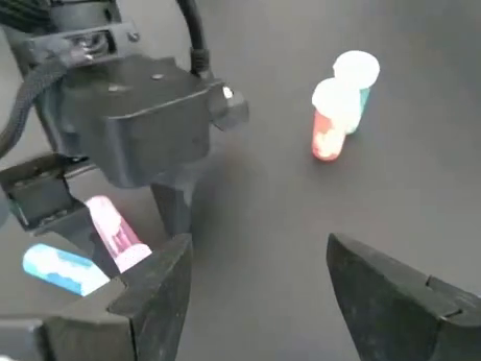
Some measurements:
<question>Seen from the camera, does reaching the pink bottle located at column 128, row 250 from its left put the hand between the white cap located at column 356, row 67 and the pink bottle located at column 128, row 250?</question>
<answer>no</answer>
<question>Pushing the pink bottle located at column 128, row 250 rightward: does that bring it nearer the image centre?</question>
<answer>yes</answer>
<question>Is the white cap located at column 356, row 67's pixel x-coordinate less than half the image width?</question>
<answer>no</answer>
